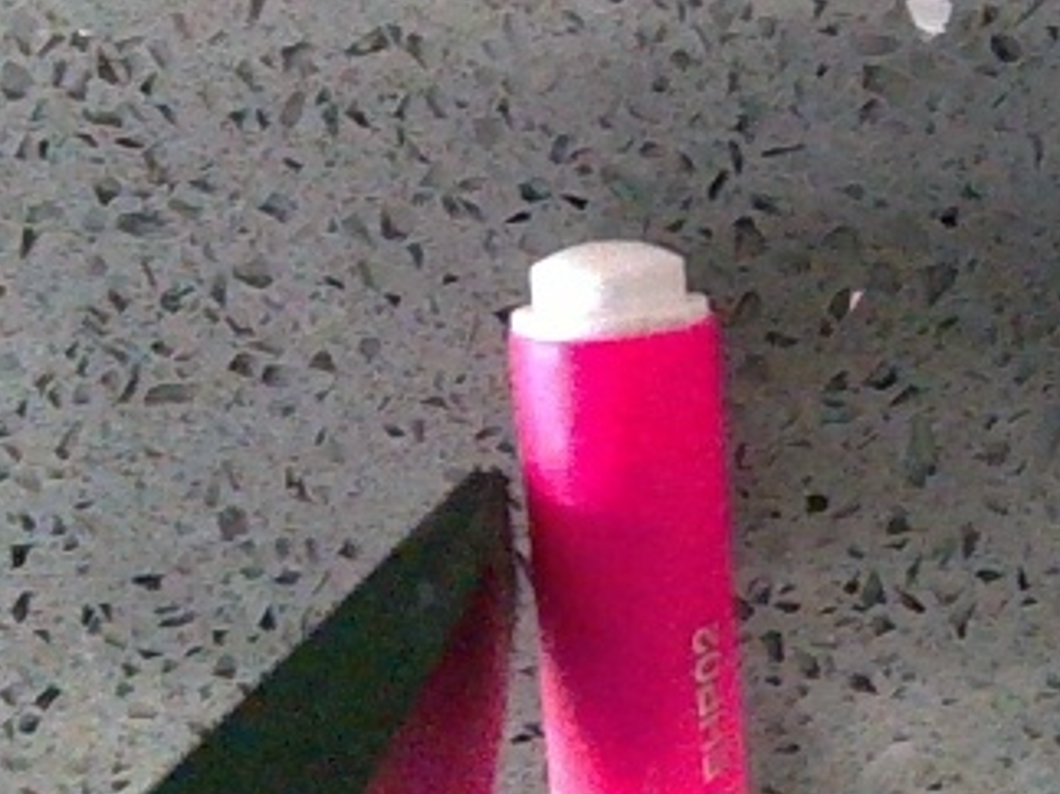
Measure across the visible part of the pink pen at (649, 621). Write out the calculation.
True size: about 1.5 cm
Edges: (541, 628), (734, 616)
Size in the image = sqrt((734 - 541)^2 + (628 - 616)^2) = 193 px
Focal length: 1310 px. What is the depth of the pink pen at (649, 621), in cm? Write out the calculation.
Distance = focal length * true size / size in the image = 1310 * 1.5 / 193 = 10.2 cm
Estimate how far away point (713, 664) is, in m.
0.10
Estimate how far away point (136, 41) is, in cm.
11.0
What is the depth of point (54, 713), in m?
0.11
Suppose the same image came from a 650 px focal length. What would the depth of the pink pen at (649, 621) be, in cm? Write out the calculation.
Distance = focal length * true size / size in the image = 650 * 1.5 / 193 = 5.1 cm
